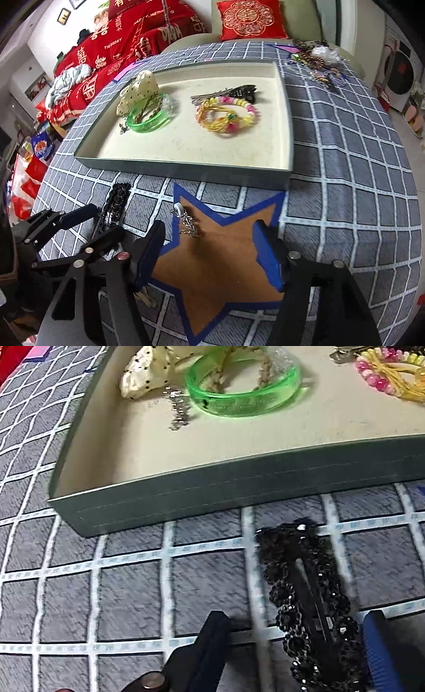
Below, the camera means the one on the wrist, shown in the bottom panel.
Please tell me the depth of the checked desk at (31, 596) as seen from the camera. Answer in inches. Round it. 6 inches
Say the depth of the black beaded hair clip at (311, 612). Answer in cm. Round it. 12 centimeters
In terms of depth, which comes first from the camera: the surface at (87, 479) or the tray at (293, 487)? The tray at (293, 487)
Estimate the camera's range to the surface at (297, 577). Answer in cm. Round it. 13 centimeters
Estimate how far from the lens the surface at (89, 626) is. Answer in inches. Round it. 6 inches
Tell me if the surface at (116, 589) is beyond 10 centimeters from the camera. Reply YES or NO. YES
